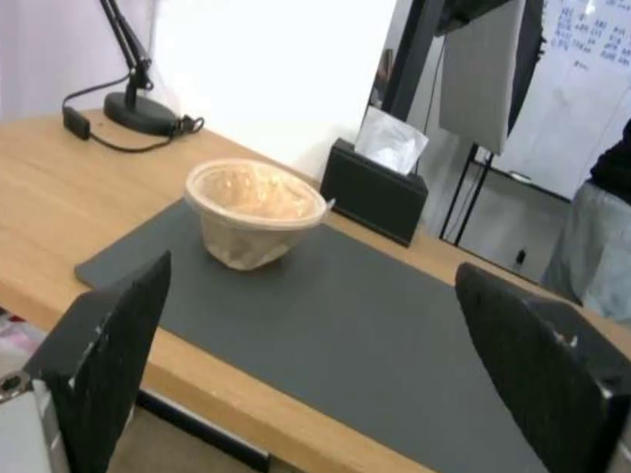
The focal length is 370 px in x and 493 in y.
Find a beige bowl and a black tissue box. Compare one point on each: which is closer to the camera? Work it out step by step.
Beige bowl: at (242, 187), depth ≈ 51.5 cm
Black tissue box: at (382, 199), depth ≈ 72.0 cm
Comparison: 51.5 < 72.0
Answer: beige bowl
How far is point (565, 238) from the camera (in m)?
1.201
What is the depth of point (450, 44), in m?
1.894
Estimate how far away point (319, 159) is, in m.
0.886
